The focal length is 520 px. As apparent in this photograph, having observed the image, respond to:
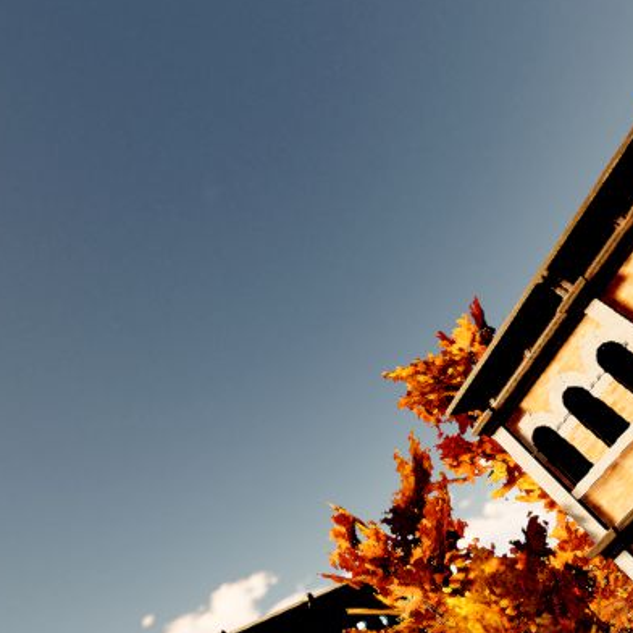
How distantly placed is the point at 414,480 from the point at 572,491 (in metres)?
3.82

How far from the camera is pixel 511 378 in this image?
9.76 m

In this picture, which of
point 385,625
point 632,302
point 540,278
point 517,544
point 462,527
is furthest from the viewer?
point 385,625

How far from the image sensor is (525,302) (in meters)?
9.24

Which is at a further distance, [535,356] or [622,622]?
[622,622]

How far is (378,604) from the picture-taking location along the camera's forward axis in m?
28.8

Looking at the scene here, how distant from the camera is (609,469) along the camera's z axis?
27.4 ft

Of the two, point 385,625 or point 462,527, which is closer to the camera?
point 462,527

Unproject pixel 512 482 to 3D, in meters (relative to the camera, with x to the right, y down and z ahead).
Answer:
(7.28, 6.09, 18.42)

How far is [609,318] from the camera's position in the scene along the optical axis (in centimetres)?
826

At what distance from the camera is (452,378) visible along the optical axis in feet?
62.3

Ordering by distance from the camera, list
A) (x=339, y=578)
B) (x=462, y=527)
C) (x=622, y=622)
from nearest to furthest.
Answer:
1. (x=339, y=578)
2. (x=462, y=527)
3. (x=622, y=622)

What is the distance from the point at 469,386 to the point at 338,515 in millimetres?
4296

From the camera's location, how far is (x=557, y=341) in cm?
904

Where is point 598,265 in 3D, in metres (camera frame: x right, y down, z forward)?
(4.75, -0.84, 8.39)

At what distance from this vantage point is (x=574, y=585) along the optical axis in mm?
9974

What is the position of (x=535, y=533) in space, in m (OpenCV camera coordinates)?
(4.60, 4.52, 10.40)

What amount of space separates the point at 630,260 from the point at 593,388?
2.21 metres

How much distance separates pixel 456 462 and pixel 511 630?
8292 millimetres

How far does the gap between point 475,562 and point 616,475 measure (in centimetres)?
286

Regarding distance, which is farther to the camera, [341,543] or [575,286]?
[341,543]

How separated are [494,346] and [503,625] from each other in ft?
15.8

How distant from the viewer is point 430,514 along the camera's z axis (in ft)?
31.1
